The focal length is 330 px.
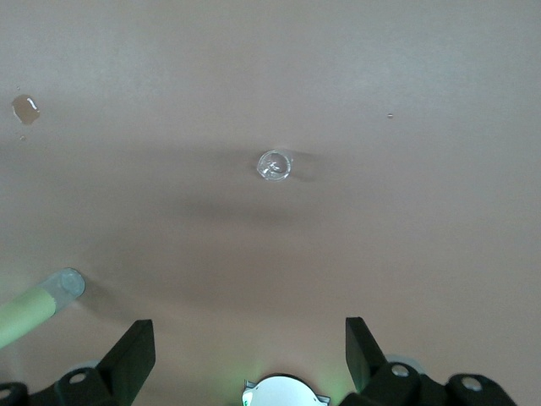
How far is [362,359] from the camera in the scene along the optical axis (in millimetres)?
126

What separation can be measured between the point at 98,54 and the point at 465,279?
768 mm

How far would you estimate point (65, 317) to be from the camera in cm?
77.5

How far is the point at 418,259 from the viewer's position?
0.580m

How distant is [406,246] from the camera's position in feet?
1.894

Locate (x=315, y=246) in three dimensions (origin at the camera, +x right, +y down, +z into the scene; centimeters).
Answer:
(8.0, 7.8, 60.8)

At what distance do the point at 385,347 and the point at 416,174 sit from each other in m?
0.344

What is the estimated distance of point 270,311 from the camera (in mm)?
665

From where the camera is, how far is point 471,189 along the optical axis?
1.744 ft

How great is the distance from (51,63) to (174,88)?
0.817ft

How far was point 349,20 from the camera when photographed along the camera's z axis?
0.496m

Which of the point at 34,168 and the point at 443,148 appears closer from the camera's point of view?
the point at 443,148

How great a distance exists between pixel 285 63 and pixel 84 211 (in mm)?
504

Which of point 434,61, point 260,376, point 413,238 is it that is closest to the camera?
point 434,61

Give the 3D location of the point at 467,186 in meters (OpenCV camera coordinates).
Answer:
(0.319, -0.029, 0.531)

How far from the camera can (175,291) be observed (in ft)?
2.276

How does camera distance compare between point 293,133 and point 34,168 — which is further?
point 34,168

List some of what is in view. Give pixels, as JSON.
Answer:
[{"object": "ring", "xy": [275, 167]}]
